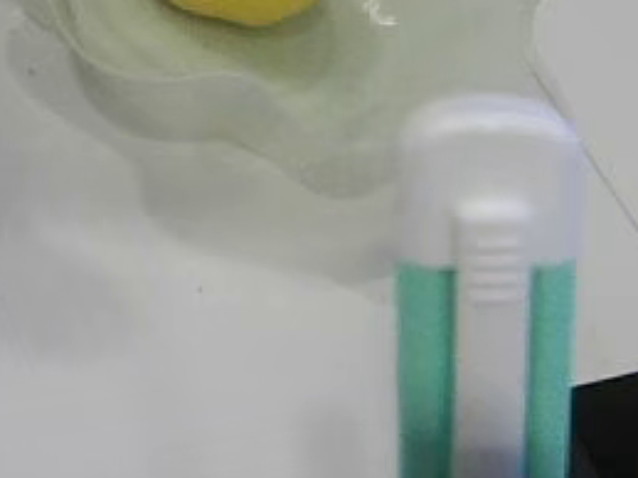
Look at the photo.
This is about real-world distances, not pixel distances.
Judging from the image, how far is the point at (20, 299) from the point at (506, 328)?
Approx. 27.5 cm
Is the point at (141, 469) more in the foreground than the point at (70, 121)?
Yes
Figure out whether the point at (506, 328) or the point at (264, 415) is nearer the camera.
The point at (506, 328)
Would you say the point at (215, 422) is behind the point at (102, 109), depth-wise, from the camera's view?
No
